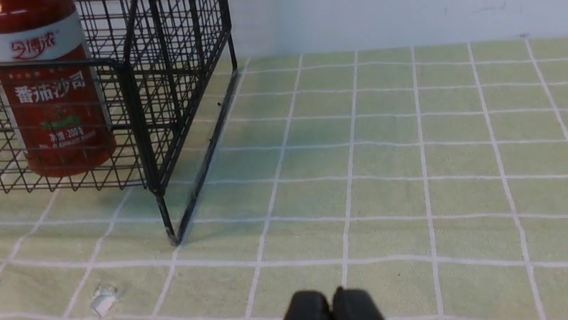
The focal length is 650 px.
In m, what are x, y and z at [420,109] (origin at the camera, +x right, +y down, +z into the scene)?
(0.109, -0.040, 0.517)

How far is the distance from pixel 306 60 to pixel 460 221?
0.905 feet

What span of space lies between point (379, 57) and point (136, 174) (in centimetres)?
26.4

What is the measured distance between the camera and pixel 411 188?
427mm

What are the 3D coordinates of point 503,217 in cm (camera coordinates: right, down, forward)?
(13.4, 3.5, 39.5)

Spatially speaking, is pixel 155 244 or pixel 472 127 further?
pixel 472 127

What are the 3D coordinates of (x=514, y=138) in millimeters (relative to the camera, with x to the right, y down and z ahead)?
(168, -16, 472)

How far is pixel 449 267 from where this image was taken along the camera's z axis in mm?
361

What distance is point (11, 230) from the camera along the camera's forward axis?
42.8cm

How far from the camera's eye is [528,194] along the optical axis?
41.2 centimetres

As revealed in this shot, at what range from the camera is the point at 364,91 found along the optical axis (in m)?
0.552

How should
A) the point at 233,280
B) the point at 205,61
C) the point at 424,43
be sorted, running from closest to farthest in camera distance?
1. the point at 233,280
2. the point at 205,61
3. the point at 424,43

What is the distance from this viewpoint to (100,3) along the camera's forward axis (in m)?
0.616

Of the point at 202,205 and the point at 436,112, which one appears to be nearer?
the point at 202,205

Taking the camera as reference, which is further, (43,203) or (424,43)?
(424,43)

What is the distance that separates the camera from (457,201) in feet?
1.350

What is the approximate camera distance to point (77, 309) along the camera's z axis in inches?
14.08

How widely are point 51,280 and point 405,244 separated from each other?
0.679ft

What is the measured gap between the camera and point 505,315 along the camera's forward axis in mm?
329

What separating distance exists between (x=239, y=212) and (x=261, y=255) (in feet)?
0.151

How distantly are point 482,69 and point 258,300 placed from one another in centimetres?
32.7

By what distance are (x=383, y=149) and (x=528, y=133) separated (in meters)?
0.108

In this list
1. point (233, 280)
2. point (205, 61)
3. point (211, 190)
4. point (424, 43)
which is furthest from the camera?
point (424, 43)
